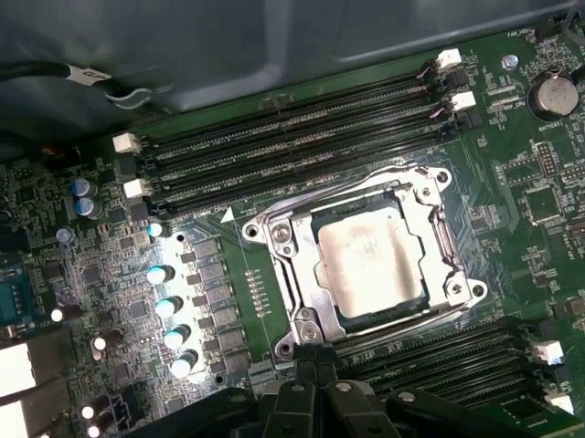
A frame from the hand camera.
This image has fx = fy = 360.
How far from the green motherboard at column 512, row 182 is the spot at pixel column 20, row 192? Roughly is fine. Use a full sentence. Answer: The Euclidean distance from the spot at pixel column 20, row 192 to the green motherboard at column 512, row 182 measures 24 cm.
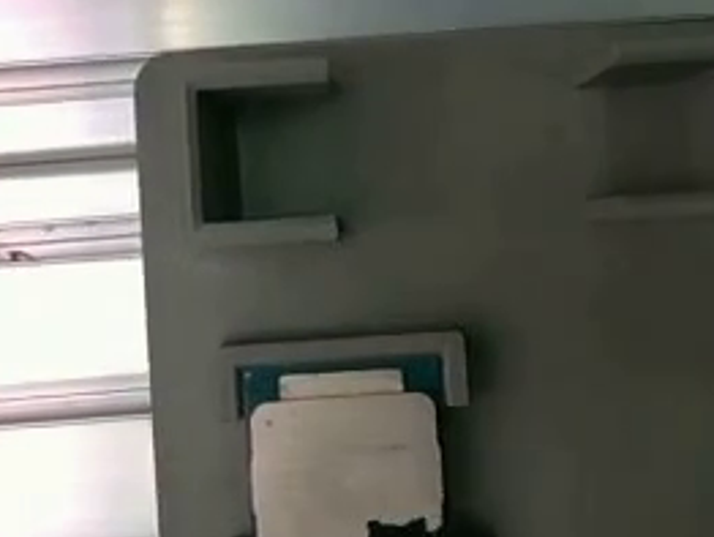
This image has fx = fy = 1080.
How far from the spot at pixel column 546, row 429 is the cpu at column 344, row 481? Roughly is fine. Use a full sentence. Answer: The Euclidean distance from the cpu at column 344, row 481 to the spot at pixel column 546, row 429 measures 5 cm.
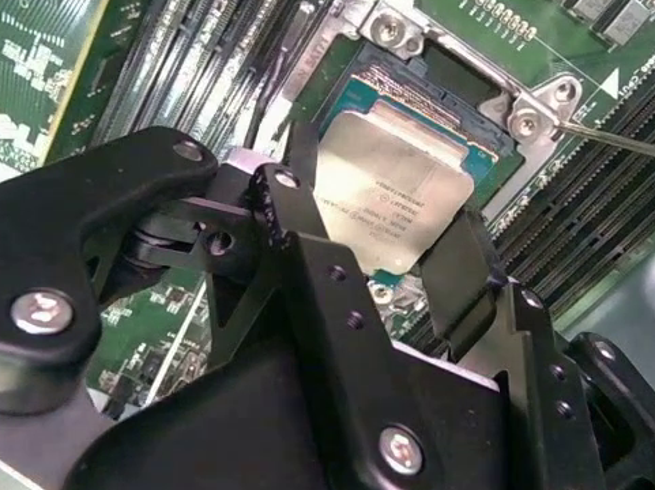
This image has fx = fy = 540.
How far from the spot at pixel column 377, row 147 is the open socket at column 418, row 85? Roughly is fine. Use a full sentence. Answer: The Euclidean distance from the open socket at column 418, row 85 to the spot at pixel column 377, row 147 measures 2 cm.
